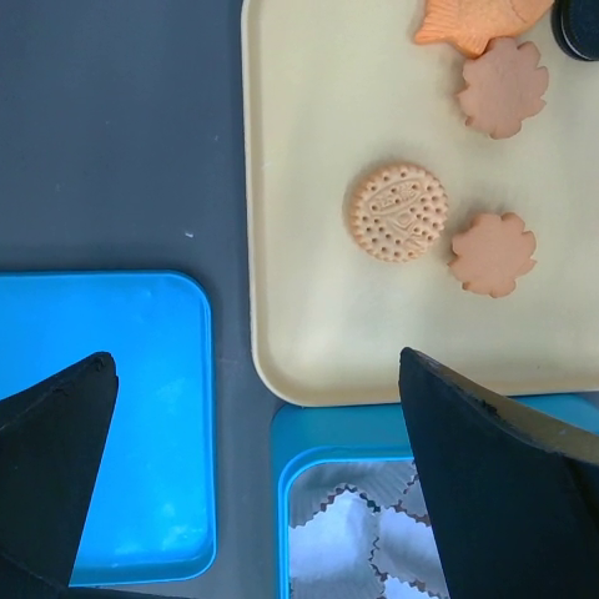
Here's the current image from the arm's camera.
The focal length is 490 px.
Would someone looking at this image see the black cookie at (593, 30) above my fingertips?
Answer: Yes
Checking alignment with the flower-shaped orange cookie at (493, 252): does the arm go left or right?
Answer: Right
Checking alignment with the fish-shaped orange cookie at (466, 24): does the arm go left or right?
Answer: Right
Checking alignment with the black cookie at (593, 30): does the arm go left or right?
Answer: Right
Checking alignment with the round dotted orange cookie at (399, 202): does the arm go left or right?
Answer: Right
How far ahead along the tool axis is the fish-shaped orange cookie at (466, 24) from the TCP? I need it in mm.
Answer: 155 millimeters
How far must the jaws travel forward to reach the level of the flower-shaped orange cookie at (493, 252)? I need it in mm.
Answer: 95 millimeters
